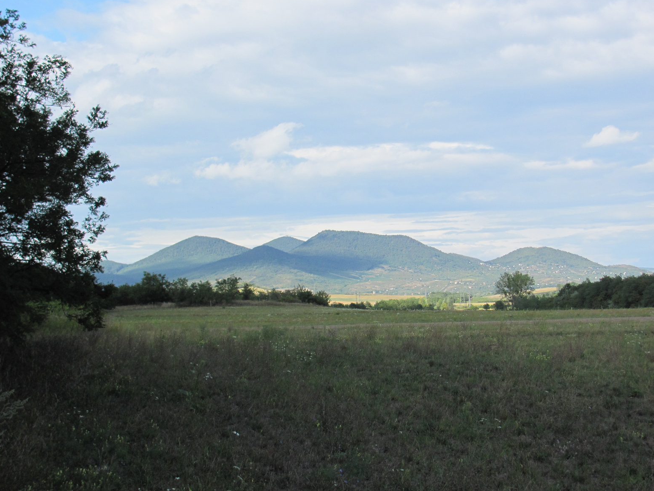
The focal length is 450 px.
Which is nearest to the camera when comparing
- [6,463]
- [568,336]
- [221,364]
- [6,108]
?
[6,463]

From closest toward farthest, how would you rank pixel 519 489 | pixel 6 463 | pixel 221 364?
pixel 6 463 → pixel 519 489 → pixel 221 364

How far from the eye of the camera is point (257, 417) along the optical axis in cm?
1124

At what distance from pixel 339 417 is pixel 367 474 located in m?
2.34

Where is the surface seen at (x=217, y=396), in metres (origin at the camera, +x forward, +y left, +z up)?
(12.10, 2.92, -4.03)

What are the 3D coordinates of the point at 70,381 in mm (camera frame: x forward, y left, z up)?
(11403, 6461, -3420)

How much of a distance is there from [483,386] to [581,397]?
269 cm

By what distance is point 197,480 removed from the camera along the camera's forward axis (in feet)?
27.0

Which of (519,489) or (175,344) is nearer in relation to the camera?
(519,489)

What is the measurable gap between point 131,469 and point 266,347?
8.45m

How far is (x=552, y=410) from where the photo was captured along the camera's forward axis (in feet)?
40.8

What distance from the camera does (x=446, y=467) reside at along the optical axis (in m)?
9.80

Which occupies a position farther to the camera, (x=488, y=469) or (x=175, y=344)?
(x=175, y=344)

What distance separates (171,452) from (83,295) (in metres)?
6.38

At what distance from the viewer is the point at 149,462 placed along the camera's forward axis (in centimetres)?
870

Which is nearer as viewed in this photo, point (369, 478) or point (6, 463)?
point (6, 463)

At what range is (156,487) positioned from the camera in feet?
26.3

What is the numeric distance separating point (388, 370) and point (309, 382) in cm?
305

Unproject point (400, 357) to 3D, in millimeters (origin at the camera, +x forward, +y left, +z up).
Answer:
(16632, -2694, -4096)

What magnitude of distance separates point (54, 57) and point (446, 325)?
70.0 ft

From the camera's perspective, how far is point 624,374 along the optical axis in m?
14.7

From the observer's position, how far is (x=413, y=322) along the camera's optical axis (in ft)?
99.2

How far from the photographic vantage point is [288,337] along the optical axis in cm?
1957
